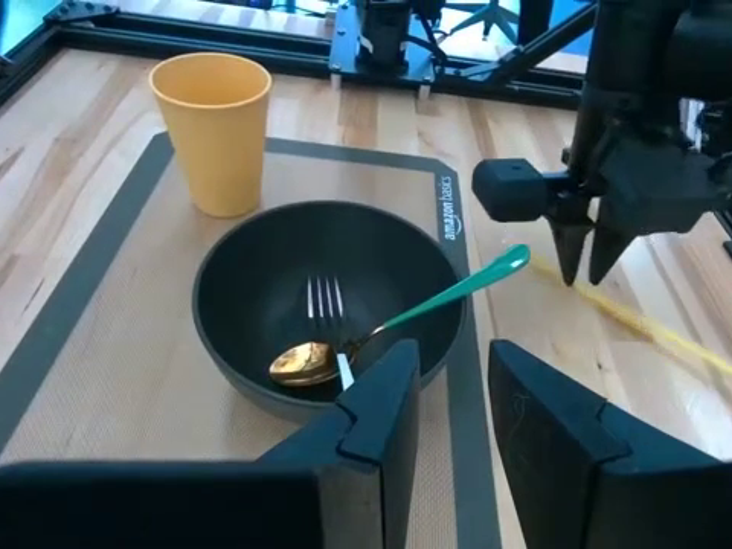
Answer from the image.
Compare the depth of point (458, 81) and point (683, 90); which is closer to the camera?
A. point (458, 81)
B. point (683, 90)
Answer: B
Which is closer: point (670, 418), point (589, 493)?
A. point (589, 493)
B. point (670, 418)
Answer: A
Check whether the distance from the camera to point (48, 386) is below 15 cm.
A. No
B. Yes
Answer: A
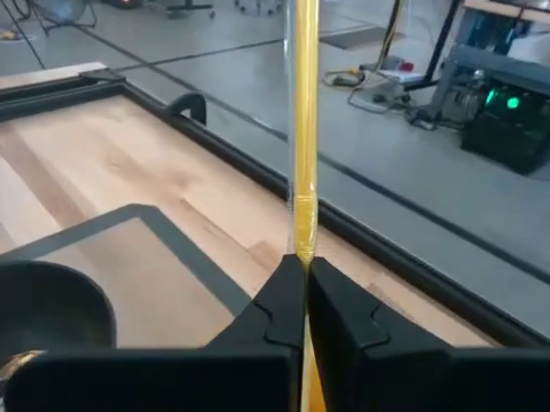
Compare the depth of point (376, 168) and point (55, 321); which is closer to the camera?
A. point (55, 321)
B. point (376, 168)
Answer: A
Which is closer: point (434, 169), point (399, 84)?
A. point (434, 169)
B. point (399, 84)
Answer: A
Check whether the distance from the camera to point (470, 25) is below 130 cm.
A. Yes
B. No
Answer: B
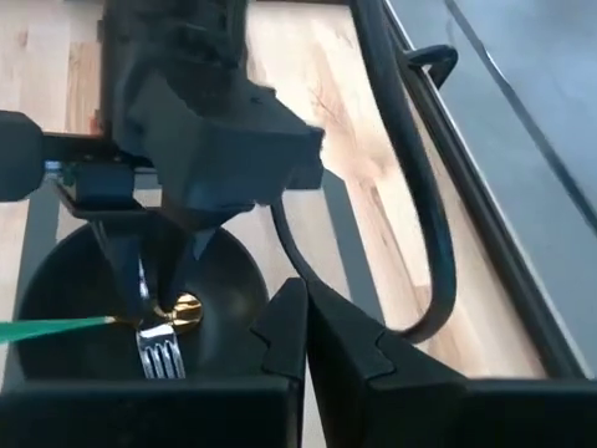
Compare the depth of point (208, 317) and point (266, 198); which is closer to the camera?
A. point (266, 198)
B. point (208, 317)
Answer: A
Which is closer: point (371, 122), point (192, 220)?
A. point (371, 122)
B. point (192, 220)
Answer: B
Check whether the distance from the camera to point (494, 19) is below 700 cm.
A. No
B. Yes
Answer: B
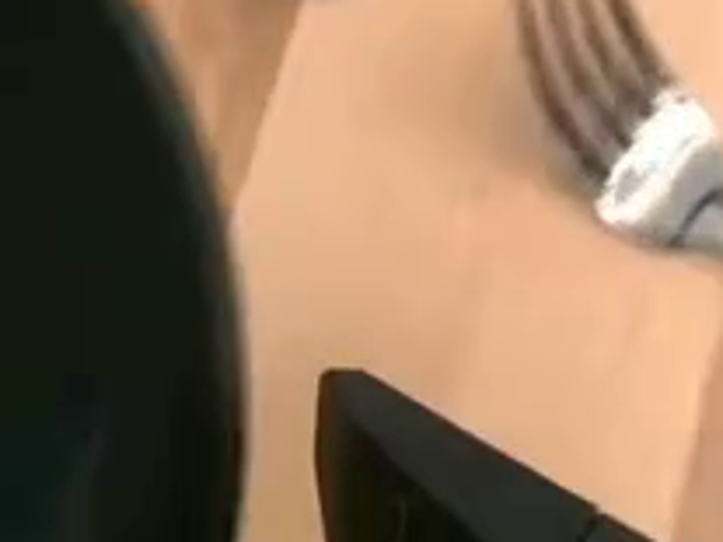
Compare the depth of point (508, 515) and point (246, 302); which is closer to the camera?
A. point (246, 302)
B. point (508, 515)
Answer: B
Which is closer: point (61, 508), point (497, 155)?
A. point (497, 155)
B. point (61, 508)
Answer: B
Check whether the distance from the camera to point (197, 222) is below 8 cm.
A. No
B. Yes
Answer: A
